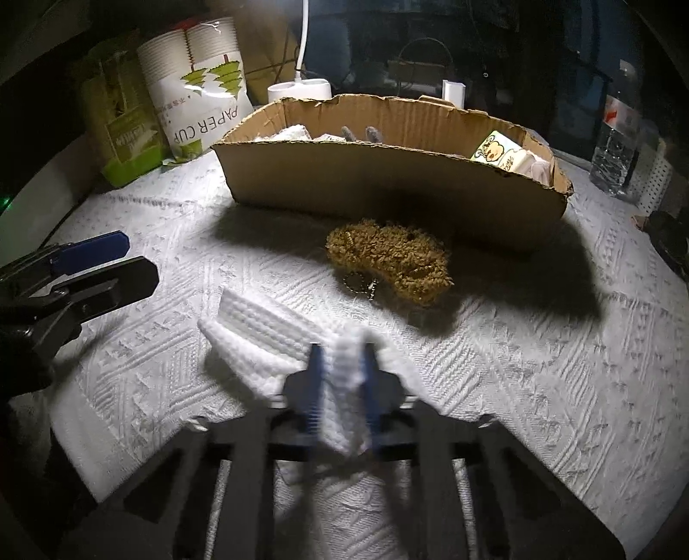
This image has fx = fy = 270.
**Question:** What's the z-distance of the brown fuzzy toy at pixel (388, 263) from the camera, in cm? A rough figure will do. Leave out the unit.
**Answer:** 14

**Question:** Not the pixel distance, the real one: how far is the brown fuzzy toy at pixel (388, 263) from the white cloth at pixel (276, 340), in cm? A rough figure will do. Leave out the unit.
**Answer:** 7

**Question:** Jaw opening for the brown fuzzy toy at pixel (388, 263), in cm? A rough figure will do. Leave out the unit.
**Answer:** 3

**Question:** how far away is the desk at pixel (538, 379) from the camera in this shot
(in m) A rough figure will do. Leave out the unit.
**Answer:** 0.11

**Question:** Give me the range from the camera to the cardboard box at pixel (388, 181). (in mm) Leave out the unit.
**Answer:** 154

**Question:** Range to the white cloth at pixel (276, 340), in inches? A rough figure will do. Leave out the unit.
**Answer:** 5

